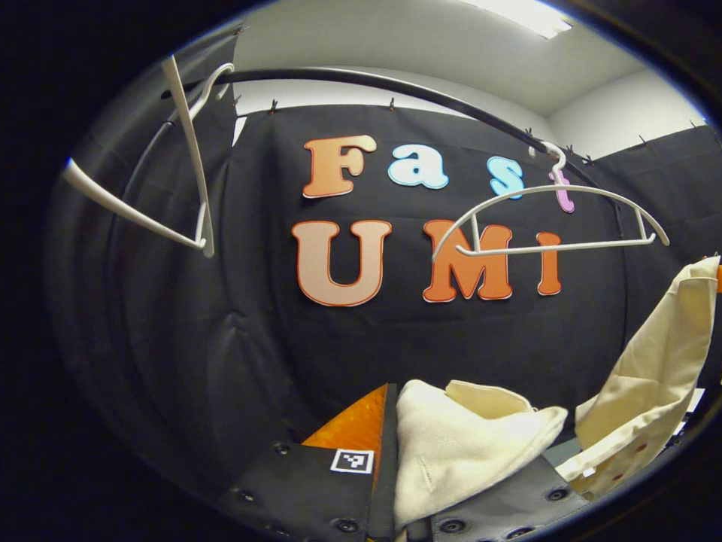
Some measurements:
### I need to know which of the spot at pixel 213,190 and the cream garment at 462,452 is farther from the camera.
spot at pixel 213,190

